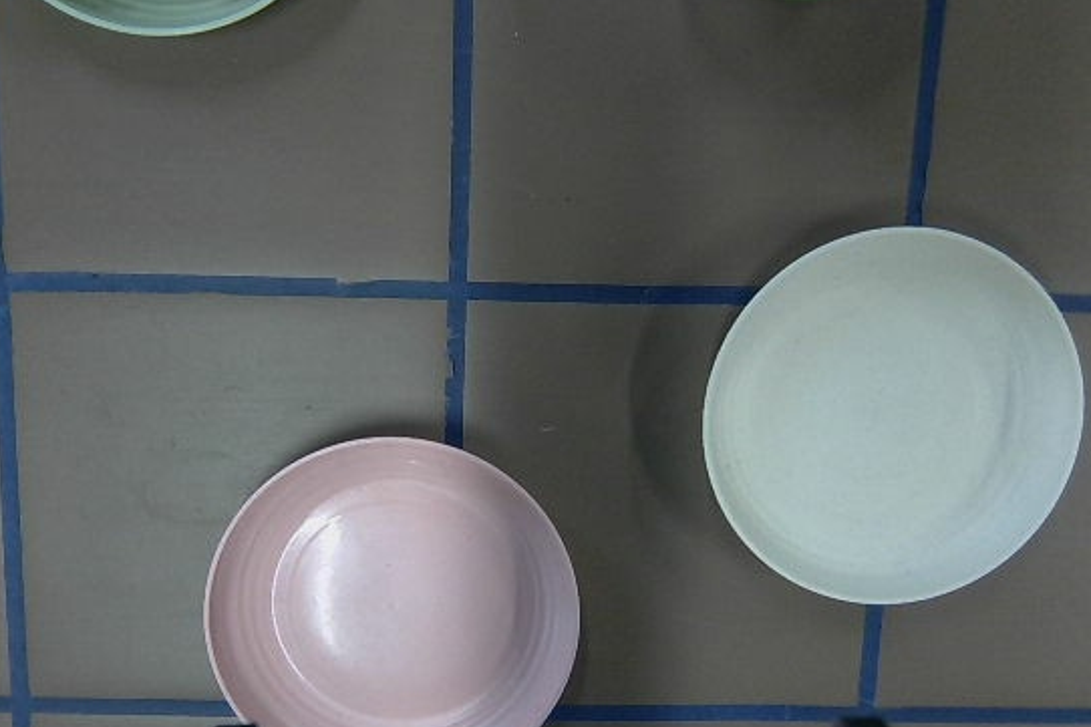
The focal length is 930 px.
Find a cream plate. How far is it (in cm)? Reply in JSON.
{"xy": [894, 415], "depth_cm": 51.1}
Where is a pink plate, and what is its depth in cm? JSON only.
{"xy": [395, 613], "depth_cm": 52.4}
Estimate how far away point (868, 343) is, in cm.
50.3
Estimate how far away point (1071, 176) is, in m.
0.498
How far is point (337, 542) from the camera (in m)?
0.518
